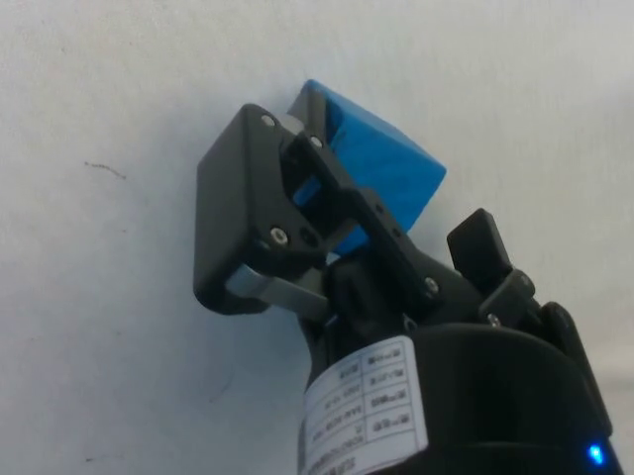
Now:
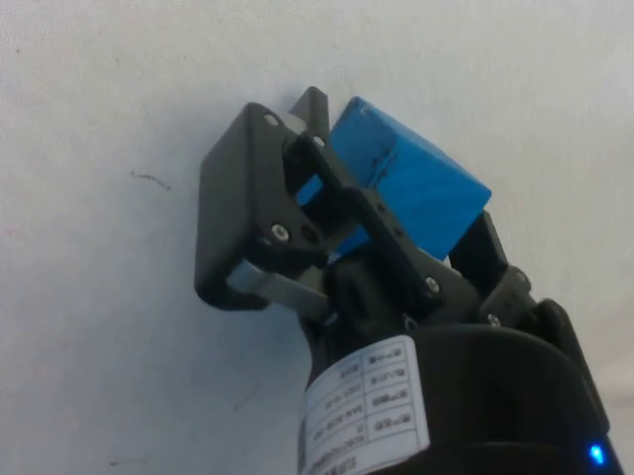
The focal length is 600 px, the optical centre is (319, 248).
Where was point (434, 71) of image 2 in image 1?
[389, 51]
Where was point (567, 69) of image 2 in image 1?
[526, 45]
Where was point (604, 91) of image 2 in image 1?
[568, 66]
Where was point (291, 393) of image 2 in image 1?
[267, 384]
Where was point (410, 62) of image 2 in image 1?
[363, 42]
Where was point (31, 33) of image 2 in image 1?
out of view
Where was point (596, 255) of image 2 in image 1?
[572, 236]
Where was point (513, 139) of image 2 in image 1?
[476, 118]
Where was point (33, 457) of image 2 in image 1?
[7, 454]
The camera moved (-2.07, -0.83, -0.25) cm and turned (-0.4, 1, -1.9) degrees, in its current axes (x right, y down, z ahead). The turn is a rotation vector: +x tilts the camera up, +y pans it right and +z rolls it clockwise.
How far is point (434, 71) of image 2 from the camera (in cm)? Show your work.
Same point in image 1: (389, 51)
Lens distortion: small
With the camera's turn undone = (389, 51) rotated by (0.4, -1, 1.9) degrees = (385, 49)
Disparity in x = 385 - 434 = -49 px
Pixels from centre = 385 - 319 = 66 px
Depth = (focal length * move right - pixels from centre * move ahead) / disparity = (600 * (-2.07) - 66 * (-0.25)) / (-49) = (-1242 - (-16.5)) / (-49) = -1225.5 / (-49) = 25.0 cm
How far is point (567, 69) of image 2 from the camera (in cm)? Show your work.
Same point in image 1: (526, 45)
Lens distortion: small
With the camera's turn undone = (526, 45) rotated by (0.4, -1, 1.9) degrees = (521, 48)
Disparity in x = 521 - 567 = -46 px
Pixels from centre = 521 - 319 = 202 px
Depth = (focal length * move right - pixels from centre * move ahead) / disparity = (600 * (-2.07) - 202 * (-0.25)) / (-46) = (-1242 - (-50.5)) / (-46) = -1191.5 / (-46) = 25.9 cm
